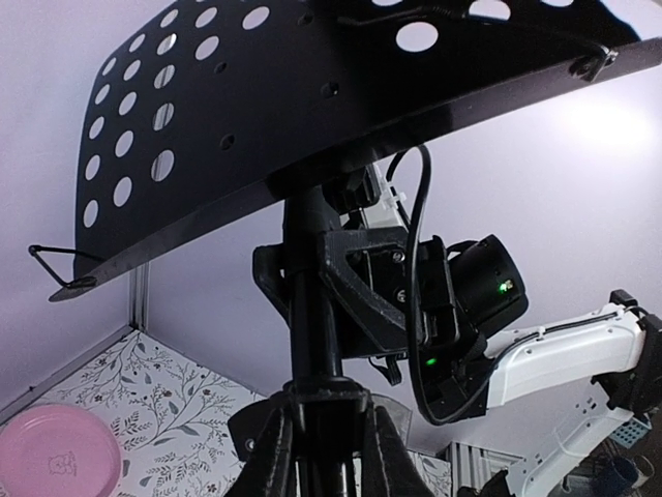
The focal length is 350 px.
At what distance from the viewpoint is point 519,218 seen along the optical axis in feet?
1.62

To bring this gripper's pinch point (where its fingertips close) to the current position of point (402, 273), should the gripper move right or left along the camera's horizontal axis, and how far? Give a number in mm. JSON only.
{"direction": "right", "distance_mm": 39}

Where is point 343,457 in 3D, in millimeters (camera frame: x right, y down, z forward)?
(4, 59, 85)

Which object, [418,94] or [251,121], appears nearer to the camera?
[418,94]

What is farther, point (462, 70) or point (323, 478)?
point (462, 70)

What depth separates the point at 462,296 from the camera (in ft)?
0.81

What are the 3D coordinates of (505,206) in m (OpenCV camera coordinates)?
(0.274, -0.057, 0.495)

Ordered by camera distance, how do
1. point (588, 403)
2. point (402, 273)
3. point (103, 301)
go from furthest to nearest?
point (103, 301) > point (588, 403) > point (402, 273)

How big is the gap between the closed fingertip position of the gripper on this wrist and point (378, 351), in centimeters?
7.8

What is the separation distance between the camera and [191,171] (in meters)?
0.16

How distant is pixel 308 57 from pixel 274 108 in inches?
1.08

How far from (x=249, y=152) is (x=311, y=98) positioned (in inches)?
1.33

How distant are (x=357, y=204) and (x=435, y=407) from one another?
0.18 meters

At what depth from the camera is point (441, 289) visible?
0.19 m

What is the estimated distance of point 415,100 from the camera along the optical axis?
0.11 meters

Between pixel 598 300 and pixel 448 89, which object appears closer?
pixel 448 89

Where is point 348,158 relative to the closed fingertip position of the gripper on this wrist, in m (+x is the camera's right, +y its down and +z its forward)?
(0.008, -0.085, 0.040)

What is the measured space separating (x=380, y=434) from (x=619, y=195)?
0.61m

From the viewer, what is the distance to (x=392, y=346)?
0.534 feet

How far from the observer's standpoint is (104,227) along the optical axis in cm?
18.1

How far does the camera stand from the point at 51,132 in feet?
1.21

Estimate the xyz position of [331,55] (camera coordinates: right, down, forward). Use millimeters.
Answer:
(2, -79, 134)

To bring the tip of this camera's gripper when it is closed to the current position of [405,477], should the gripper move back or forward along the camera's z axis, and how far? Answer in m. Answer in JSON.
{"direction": "back", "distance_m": 0.035}

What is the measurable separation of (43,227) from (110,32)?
305 mm

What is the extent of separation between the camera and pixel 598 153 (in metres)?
0.44

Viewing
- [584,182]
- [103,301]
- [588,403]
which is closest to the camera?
[588,403]

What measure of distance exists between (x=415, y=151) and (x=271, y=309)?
0.37 metres
